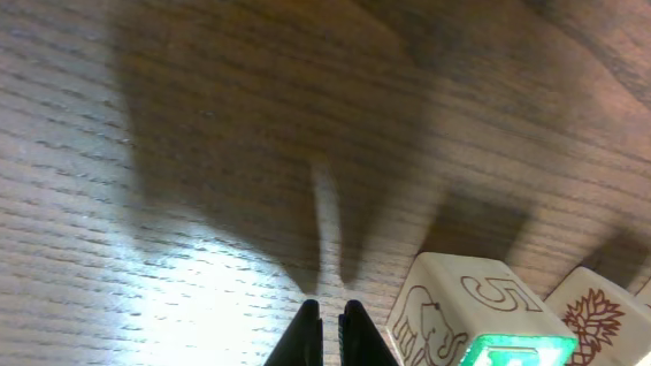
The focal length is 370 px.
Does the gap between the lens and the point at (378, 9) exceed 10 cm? No.
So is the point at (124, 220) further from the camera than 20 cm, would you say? No.
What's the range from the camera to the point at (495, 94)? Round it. 9 cm.
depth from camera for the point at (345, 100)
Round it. 8 cm.
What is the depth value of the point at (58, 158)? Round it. 7 cm.
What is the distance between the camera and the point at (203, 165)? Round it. 8 cm.
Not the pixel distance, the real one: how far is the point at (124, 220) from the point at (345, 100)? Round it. 6 cm.
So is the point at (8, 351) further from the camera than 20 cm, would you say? No.
